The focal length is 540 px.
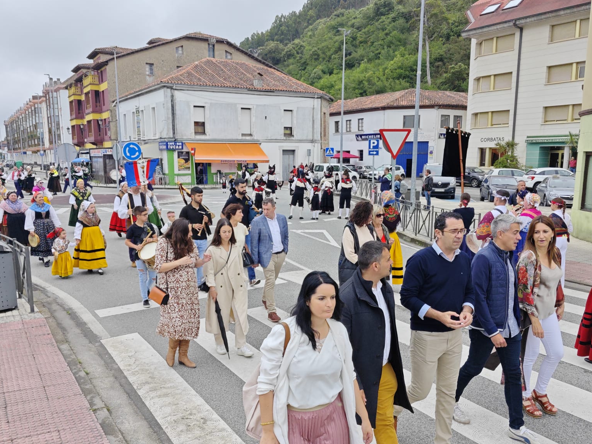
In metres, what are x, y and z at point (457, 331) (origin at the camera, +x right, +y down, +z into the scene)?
(1.25, 0.85, 4.11)

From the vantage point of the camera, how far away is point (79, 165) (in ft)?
167

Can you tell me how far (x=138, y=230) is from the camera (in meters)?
9.53

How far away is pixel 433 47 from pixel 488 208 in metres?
49.3

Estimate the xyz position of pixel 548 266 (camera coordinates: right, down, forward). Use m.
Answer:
(2.30, 0.41, 4.87)

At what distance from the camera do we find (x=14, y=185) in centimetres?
2983

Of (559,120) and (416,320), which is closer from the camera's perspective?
(416,320)

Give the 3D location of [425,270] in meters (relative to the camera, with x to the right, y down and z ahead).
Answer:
(0.98, 0.37, 4.04)

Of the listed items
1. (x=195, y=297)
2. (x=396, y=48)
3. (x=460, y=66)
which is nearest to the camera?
(x=195, y=297)

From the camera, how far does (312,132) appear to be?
146ft

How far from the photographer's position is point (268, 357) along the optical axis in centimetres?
286

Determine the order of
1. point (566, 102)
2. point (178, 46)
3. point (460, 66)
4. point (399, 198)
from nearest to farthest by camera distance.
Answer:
point (399, 198), point (566, 102), point (178, 46), point (460, 66)

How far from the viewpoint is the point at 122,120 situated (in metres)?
48.0

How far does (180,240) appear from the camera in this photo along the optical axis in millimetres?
6071

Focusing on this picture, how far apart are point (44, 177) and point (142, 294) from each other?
5522 centimetres

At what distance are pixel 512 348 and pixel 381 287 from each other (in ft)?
5.04

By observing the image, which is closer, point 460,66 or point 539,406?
point 539,406

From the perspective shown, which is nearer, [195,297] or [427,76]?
[195,297]

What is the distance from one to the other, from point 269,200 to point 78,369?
3.48m

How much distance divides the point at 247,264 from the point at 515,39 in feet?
127

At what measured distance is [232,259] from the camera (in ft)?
21.0

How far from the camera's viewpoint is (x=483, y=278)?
433cm

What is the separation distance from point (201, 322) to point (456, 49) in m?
64.9
